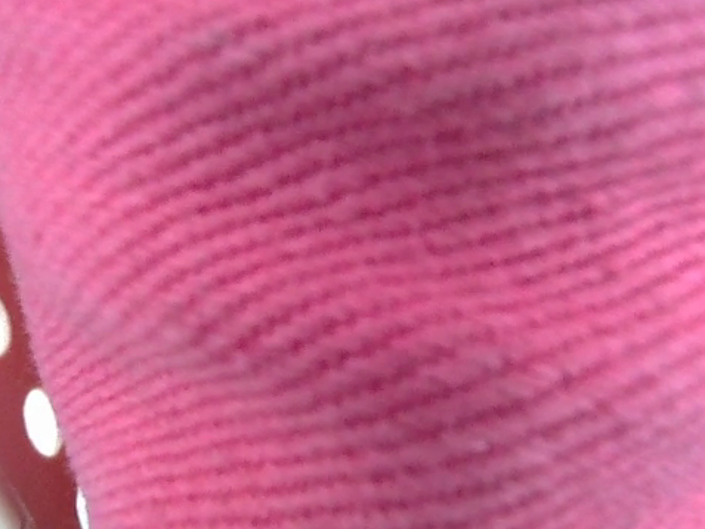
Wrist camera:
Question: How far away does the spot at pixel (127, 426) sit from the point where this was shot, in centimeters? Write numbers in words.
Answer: Six centimetres

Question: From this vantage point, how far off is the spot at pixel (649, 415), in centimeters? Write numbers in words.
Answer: Five centimetres

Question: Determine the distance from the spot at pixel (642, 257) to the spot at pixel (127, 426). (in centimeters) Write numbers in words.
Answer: Five centimetres

